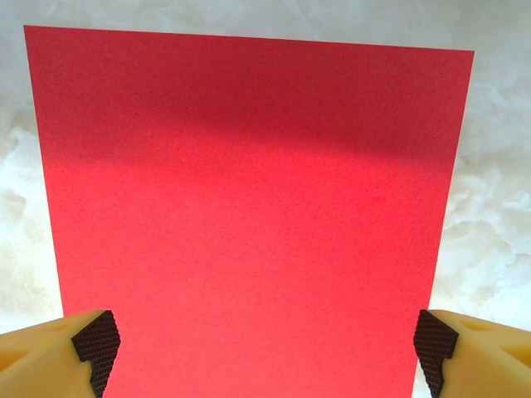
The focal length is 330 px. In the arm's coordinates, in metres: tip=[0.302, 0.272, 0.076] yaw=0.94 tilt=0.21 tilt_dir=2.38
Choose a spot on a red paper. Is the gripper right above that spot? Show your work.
Red paper: at (247, 188)
Going straight down, the gripper lands at: (262, 241)
Gap right in the image ~ -0.006 m
Gap up in the image ~ 0.027 m
Image right, in the arm's axes = (cos(yaw), sin(yaw)) = (cos(0.94), sin(0.94)) = (0.590, 0.808)
Image up, in the arm's axes = (-sin(yaw), cos(yaw)) = (-0.808, 0.590)
Move = gap right * image right + gap up * image up = -0.006 * (0.590, 0.808) + 0.027 * (-0.808, 0.590) = (-0.025, 0.011) m
Target = tip + move = (0.302, 0.272) + (-0.025, 0.011) = (0.277, 0.283) m
Distance to move = sqrt((-0.025)**2 + 0.011**2) = 0.027 m
Lined up (within 0.02 m)? 0.027 >= 0.02, so no
